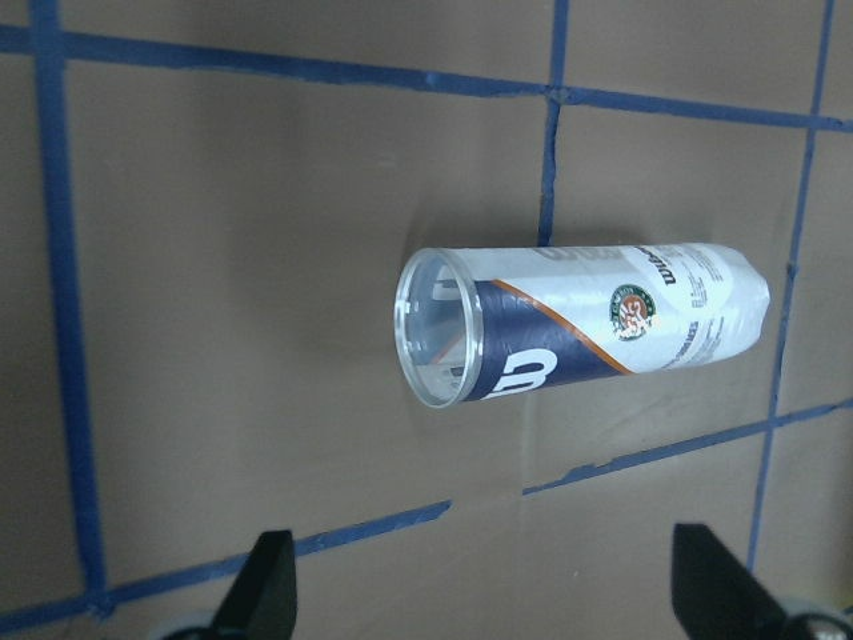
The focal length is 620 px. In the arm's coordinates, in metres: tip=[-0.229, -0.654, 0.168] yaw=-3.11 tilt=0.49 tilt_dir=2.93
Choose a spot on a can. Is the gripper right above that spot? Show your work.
Can: pixel (493, 323)
Going straight down, the gripper lands at: (297, 373)
Gap right in the image ~ 0.067 m
Gap up in the image ~ 0.033 m
Image right, in the arm's axes = (cos(yaw), sin(yaw)) = (cos(-3.11), sin(-3.11)) = (-1.000, -0.032)
Image up, in the arm's axes = (-sin(yaw), cos(yaw)) = (0.032, -1.000)
Move = gap right * image right + gap up * image up = 0.067 * (-1.000, -0.032) + 0.033 * (0.032, -1.000) = (-0.066, -0.035) m
New position = tip + move = (-0.229, -0.654) + (-0.066, -0.035) = (-0.295, -0.689) m
Length of the move = sqrt((-0.066)**2 + (-0.035)**2) = 0.075 m
Lined up (within 0.02 m)? 0.075 >= 0.02, so no
